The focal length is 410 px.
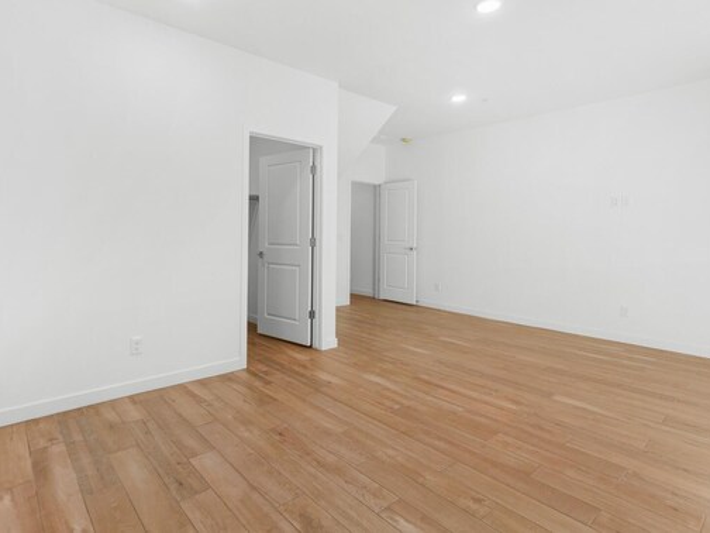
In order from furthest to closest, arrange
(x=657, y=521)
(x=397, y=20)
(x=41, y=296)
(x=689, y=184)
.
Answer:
(x=689, y=184) → (x=397, y=20) → (x=41, y=296) → (x=657, y=521)

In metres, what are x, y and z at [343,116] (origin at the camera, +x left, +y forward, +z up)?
(0.15, 4.86, 1.76)

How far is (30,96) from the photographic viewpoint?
2.49 metres

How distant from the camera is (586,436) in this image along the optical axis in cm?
258

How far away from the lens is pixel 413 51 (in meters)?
3.63

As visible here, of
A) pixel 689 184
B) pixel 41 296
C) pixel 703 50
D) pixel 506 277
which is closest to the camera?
pixel 41 296

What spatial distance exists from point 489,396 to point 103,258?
2.98 meters

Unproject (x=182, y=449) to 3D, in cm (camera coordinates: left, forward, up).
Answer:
(96, 225, -101)

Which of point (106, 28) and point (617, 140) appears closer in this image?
point (106, 28)

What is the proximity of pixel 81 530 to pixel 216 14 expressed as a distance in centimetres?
317

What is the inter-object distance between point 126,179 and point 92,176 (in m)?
0.21

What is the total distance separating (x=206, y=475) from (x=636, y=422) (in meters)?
2.70

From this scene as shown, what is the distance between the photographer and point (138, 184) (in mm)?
2946

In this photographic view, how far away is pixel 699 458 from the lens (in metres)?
2.36

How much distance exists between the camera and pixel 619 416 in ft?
9.49

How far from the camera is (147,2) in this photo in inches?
108

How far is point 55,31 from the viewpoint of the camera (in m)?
2.57

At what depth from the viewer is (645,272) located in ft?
15.9

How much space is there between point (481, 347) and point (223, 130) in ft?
11.2

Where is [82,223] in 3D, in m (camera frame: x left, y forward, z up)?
(1.85, 2.71, 0.29)

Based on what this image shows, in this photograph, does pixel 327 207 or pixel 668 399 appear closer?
pixel 668 399

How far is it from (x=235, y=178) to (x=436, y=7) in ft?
6.52
